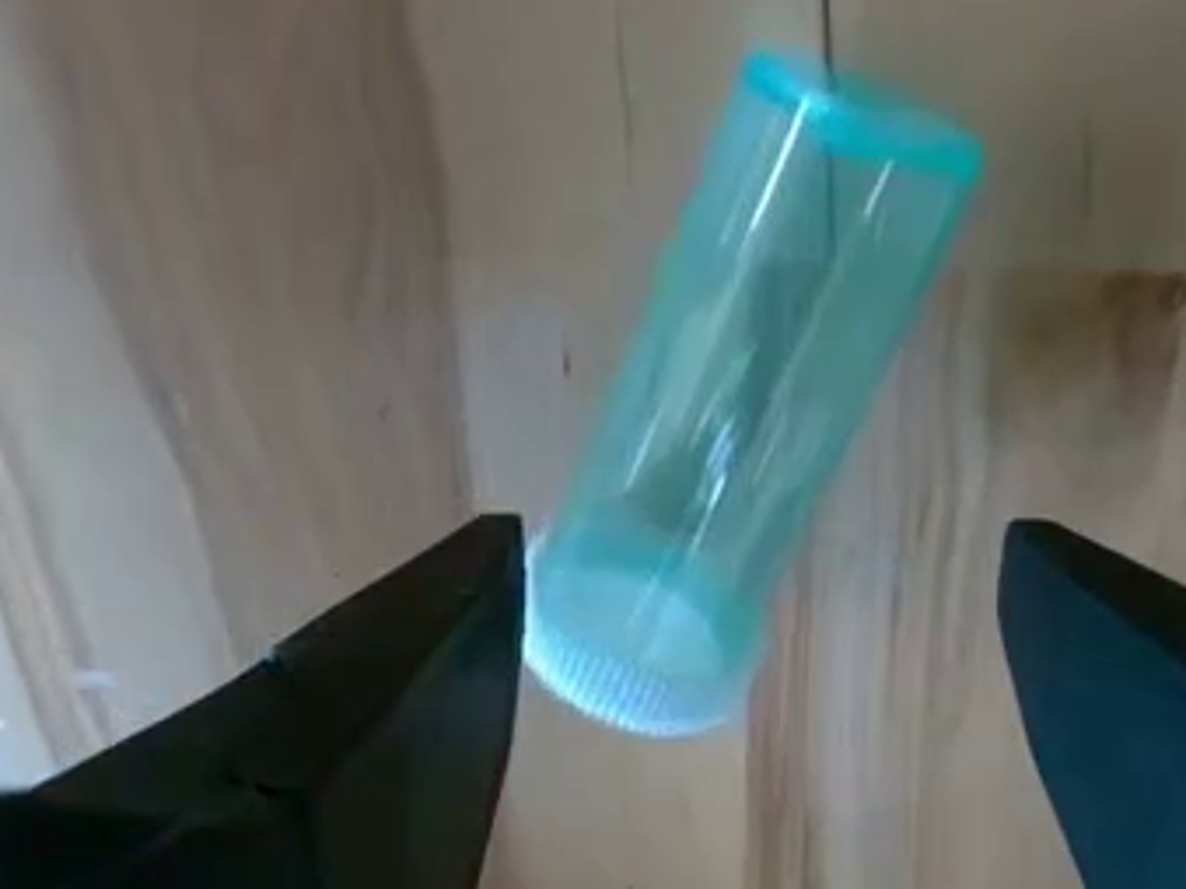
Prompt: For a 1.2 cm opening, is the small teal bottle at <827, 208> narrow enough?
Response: no

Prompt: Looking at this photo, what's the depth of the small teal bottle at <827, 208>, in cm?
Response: ~10.5 cm

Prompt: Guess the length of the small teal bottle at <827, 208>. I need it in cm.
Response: ~6.5 cm

